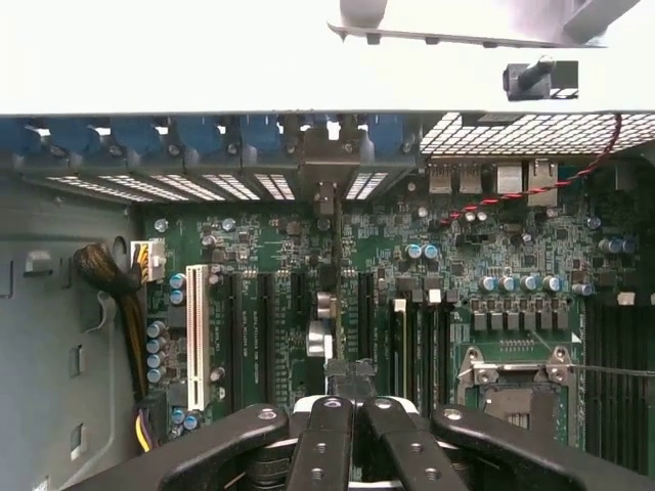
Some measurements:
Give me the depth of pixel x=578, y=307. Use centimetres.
25.2 cm
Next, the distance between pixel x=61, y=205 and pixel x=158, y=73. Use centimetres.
11.4 cm
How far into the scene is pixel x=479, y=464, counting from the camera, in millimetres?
95 mm
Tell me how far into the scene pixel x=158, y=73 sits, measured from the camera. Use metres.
0.099 m
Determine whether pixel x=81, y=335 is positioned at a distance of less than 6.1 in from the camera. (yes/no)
no
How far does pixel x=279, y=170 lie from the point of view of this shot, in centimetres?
14.7 cm
